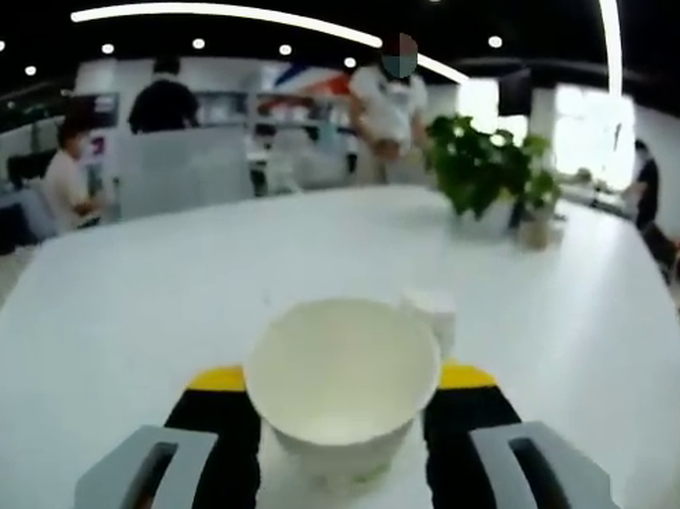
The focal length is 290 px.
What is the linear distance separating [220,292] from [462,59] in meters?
5.59

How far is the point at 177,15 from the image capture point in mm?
2689

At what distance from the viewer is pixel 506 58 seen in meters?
3.51

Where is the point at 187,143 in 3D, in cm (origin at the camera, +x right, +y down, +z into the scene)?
(-49.1, -35.4, 80.2)

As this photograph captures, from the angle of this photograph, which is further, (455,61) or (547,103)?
(455,61)

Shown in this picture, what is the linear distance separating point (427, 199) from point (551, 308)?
787 millimetres

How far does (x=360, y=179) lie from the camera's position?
1475 millimetres

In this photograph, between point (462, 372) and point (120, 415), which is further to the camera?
point (120, 415)

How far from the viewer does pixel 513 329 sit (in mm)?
335

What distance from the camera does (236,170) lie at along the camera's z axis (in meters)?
0.93

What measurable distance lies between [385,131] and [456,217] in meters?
0.73

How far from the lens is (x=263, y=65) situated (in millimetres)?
4258

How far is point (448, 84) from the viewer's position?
482.1 cm

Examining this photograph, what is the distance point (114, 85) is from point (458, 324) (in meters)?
5.27

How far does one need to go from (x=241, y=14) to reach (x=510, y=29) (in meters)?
3.66

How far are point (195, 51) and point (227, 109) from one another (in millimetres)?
1207

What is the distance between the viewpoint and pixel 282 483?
0.525 feet

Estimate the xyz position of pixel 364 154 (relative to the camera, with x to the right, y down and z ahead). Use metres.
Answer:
(0.128, -0.507, 1.425)

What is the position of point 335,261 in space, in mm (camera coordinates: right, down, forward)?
(-7, 12, 525)

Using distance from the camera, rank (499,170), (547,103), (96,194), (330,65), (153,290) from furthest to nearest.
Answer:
(330,65), (547,103), (96,194), (499,170), (153,290)

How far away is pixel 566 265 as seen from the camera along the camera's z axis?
533 millimetres

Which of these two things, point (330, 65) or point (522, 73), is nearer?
point (522, 73)

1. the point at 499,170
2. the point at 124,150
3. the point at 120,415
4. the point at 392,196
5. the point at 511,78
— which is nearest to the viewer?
the point at 120,415
